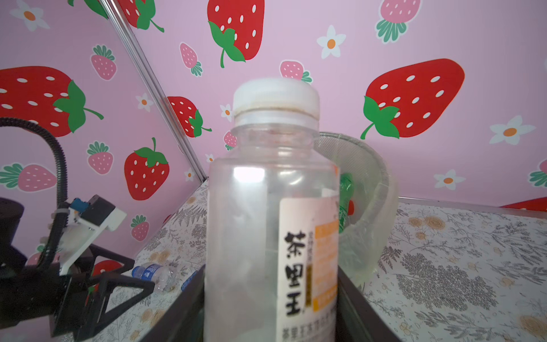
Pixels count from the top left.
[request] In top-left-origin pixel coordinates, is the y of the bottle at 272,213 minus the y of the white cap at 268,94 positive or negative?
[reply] positive
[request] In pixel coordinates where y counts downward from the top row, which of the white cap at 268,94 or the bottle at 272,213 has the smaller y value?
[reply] the white cap
